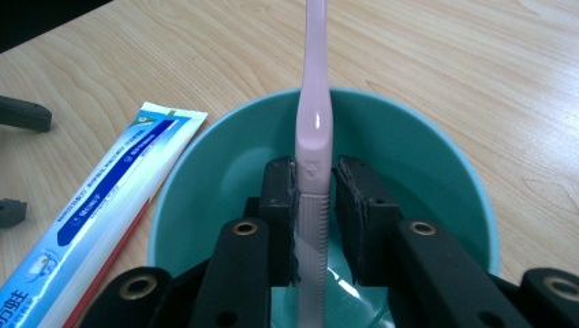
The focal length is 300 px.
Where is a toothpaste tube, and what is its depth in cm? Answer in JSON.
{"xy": [47, 290], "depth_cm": 14.4}
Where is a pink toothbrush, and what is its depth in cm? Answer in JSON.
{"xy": [314, 125], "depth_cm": 8.7}
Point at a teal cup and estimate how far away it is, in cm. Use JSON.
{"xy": [384, 134], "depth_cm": 10.3}
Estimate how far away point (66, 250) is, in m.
0.15
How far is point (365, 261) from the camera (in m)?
0.07
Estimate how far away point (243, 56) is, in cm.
27.3
